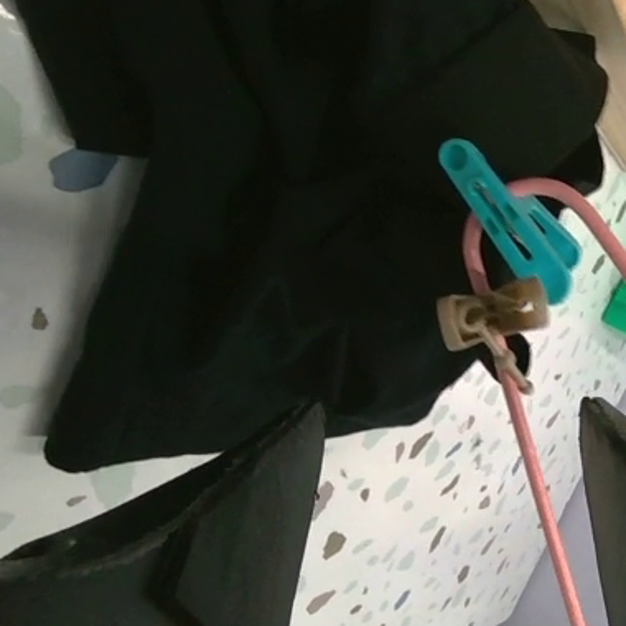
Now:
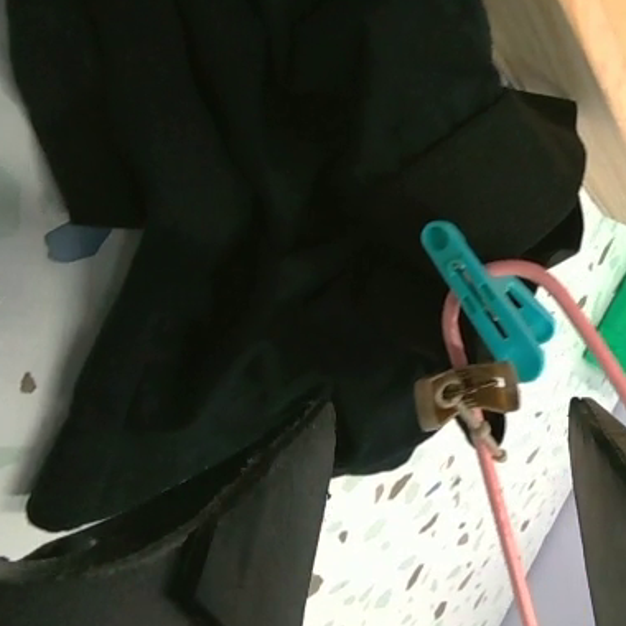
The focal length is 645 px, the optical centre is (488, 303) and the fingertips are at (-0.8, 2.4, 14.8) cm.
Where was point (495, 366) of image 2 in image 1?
[521, 286]
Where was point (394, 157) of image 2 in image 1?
[409, 70]
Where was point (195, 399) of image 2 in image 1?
[209, 339]
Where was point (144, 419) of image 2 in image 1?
[158, 360]
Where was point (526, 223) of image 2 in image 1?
[547, 141]
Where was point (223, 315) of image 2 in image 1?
[235, 251]
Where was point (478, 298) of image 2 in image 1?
[500, 219]
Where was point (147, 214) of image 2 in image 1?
[152, 142]
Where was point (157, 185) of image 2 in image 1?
[161, 105]
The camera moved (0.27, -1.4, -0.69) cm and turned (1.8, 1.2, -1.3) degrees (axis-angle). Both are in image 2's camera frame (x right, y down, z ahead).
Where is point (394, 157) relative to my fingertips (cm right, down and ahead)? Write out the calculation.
Same point in image 1: (409, 70)
Lens distortion: small
With the camera's turn undone = (409, 70) rotated by (-1.8, -1.2, 1.3) degrees = (401, 90)
Parallax in y = 90 - 157 = -67 px
Pixels from centre = 90 - 303 = -213 px
Depth = (focal length × move down - pixels from centre × move ahead) / parallax = (645 × (-1.4) - (-213) × (-0.69)) / (-67) = (-903 - 146.97) / (-67) = -1049.97 / (-67) = 15.7 cm
Right of the camera = (x - centre x) × depth / focal length = (394 - 488) × 15.7 / 645 = -2.3 cm
Down from the camera = (y - centre y) × depth / focal length = (157 - 303) × 15.7 / 645 = -3.6 cm
From the fingertips = (right, down, depth) - fingertips = (-2.3, -3.6, 15.7) - (-0.8, 2.4, 14.8) = (-1.5, -6.0, 0.9) cm
Is that point where the fingertips would close? no
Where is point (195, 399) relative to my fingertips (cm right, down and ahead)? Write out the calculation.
Same point in image 1: (209, 339)
Lens distortion: small
With the camera's turn undone = (209, 339) rotated by (-1.8, -1.2, 1.3) degrees = (191, 353)
Parallax in y = 353 - 399 = -46 px
Pixels from centre = 353 - 303 = 50 px
Depth = (focal length × move down - pixels from centre × move ahead) / parallax = (645 × (-1.4) - 50 × (-0.69)) / (-46) = (-903 - (-34.5)) / (-46) = -868.5 / (-46) = 18.9 cm
Right of the camera = (x - centre x) × depth / focal length = (195 - 488) × 18.9 / 645 = -8.6 cm
Down from the camera = (y - centre y) × depth / focal length = (399 - 303) × 18.9 / 645 = 2.8 cm
From the fingertips = (right, down, depth) - fingertips = (-8.6, 2.8, 18.9) - (-0.8, 2.4, 14.8) = (-7.8, 0.4, 4.1) cm
Is that point where the fingertips would close? no
